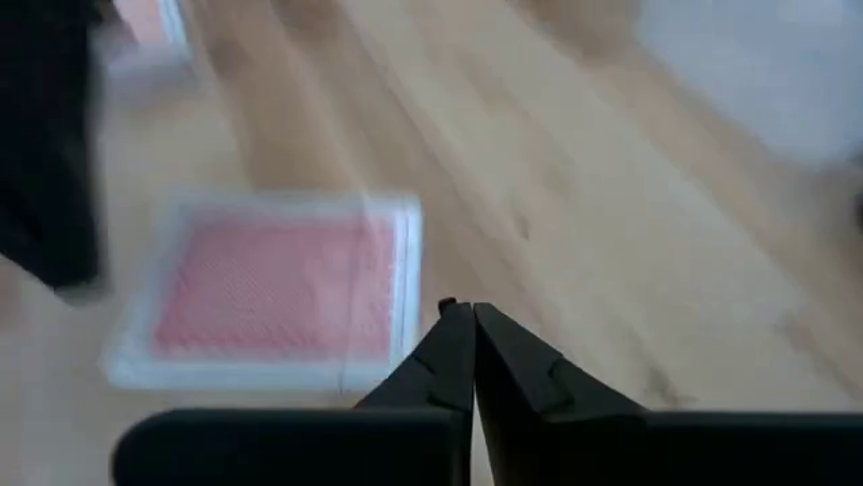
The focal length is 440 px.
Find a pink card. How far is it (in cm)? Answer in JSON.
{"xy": [274, 305], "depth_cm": 15.8}
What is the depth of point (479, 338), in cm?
8.5
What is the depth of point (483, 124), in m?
0.21
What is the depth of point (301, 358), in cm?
14.8
